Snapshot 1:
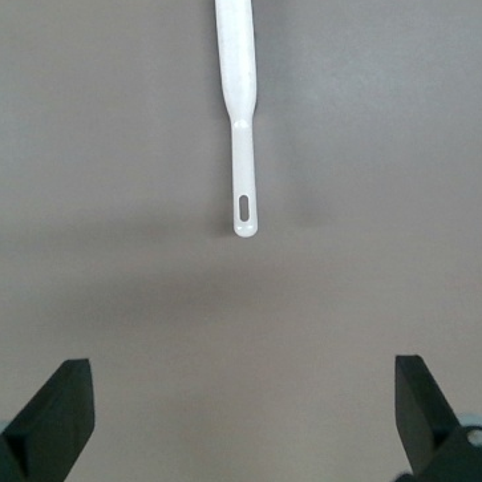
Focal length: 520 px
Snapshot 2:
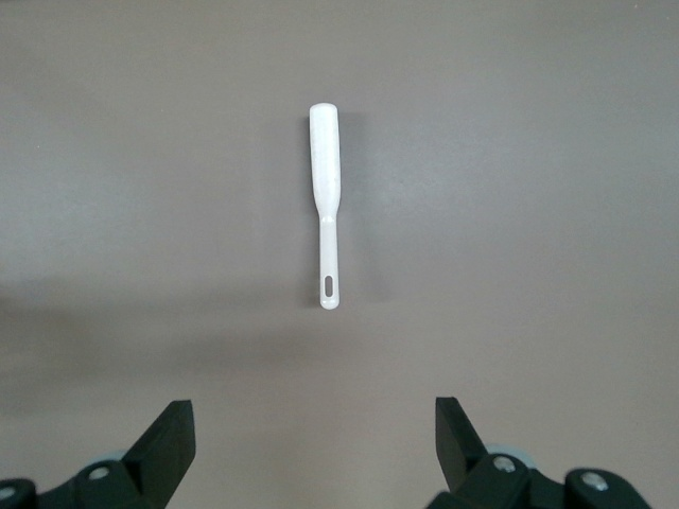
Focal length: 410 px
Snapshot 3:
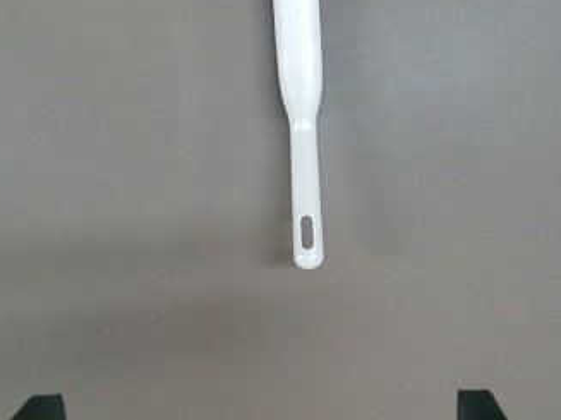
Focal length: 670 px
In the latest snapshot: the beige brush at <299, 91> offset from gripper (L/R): Right: 1 cm
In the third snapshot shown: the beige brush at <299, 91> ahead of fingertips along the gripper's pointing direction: 42 cm
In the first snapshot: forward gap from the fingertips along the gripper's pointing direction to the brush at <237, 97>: 40 cm
